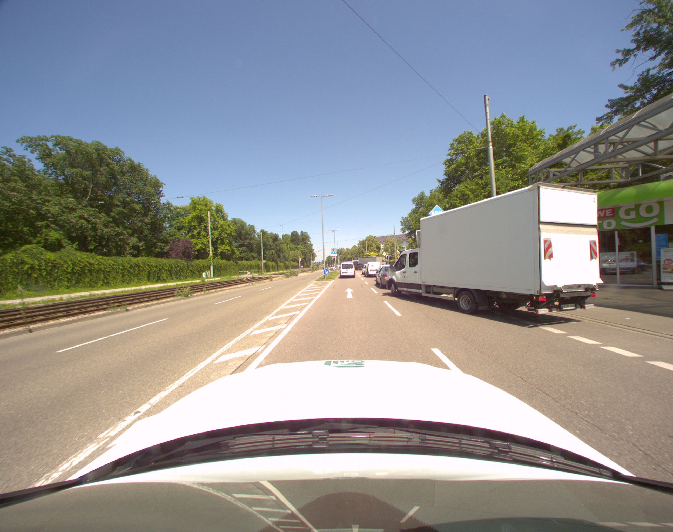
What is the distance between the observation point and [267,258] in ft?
254

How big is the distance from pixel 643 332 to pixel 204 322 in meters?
10.5

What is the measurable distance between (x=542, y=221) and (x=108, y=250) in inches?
1663

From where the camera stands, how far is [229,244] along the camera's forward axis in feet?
156

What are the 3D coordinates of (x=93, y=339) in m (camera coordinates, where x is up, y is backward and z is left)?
(-1.67, -5.70, 5.60)

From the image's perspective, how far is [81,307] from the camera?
1147cm

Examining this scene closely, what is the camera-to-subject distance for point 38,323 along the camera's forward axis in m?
7.93

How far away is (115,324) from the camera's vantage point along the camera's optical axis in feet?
23.8

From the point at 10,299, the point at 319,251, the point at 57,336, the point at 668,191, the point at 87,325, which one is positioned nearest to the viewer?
the point at 57,336

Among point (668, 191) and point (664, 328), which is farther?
point (668, 191)

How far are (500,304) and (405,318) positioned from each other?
3876mm

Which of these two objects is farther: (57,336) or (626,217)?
(626,217)

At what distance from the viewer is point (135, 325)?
7.01 m

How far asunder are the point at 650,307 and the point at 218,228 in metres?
50.6

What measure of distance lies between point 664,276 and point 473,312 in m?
8.18

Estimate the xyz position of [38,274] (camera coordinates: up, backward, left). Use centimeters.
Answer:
(-69, -1734, 2085)

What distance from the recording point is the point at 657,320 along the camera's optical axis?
6012mm

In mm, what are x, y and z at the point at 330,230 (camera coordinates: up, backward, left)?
(6856, -51992, 2161)

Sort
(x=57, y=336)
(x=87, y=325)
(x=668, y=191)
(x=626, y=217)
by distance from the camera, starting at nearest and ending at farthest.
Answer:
(x=57, y=336)
(x=87, y=325)
(x=668, y=191)
(x=626, y=217)

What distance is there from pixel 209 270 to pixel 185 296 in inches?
1118

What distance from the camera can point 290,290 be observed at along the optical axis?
16127 mm

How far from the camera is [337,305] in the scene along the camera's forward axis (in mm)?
9402

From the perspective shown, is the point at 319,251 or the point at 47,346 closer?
the point at 47,346
